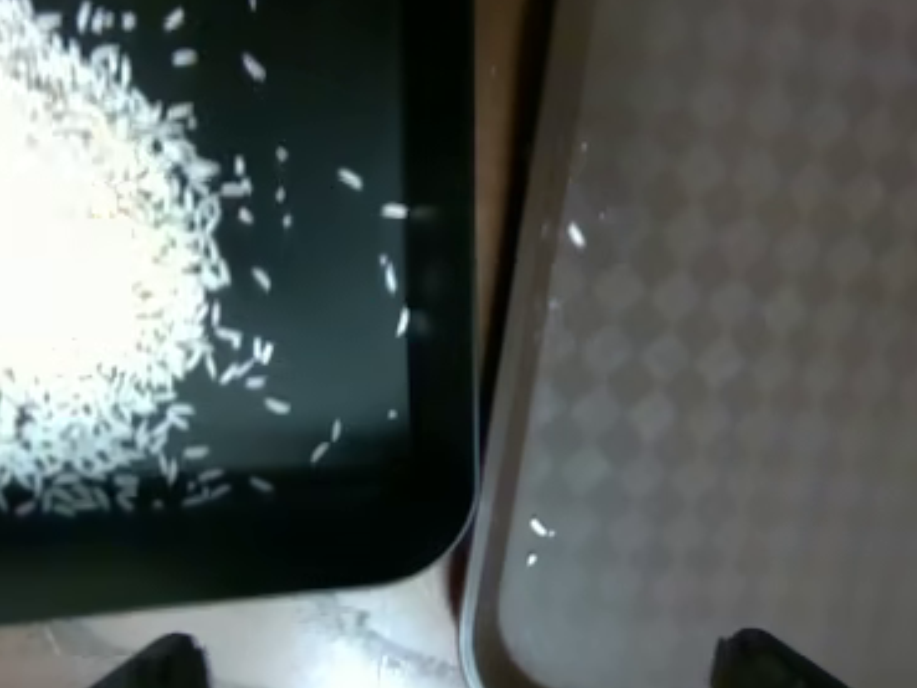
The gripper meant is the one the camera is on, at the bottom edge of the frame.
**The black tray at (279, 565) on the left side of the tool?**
Yes.

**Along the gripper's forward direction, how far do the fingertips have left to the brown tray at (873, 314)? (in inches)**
~6.3 inches.

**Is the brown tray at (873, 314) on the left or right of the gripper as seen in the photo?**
Right.

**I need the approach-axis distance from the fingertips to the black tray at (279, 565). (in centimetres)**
~8.8 centimetres.

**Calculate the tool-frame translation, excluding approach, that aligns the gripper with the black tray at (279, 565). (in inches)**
Left 1.7 inches, down 2.1 inches.

